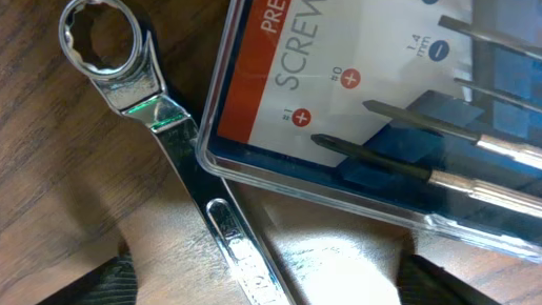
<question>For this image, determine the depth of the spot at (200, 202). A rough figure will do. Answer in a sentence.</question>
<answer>The spot at (200, 202) appears at a camera distance of 86 millimeters.</answer>
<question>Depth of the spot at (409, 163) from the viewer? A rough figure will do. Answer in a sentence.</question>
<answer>Measured from the camera, the spot at (409, 163) is 81 millimeters away.</answer>
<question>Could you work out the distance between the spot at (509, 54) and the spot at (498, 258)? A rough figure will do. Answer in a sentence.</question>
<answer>The distance separating the spot at (509, 54) and the spot at (498, 258) is roughly 57 millimeters.</answer>
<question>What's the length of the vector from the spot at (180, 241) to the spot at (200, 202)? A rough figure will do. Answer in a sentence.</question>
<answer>The actual distance between the spot at (180, 241) and the spot at (200, 202) is close to 16 millimeters.</answer>
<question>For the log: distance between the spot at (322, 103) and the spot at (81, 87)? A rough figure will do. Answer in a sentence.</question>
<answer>A string stretched from the spot at (322, 103) to the spot at (81, 87) would measure 55 millimeters.</answer>
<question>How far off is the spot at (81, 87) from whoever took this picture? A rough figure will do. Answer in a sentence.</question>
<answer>The range from the camera to the spot at (81, 87) is 78 millimeters.</answer>
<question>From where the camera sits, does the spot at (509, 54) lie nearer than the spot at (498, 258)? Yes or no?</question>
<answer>Yes.</answer>
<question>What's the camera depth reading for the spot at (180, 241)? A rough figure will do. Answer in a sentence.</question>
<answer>The distance between the lens and the spot at (180, 241) is 93 millimeters.</answer>
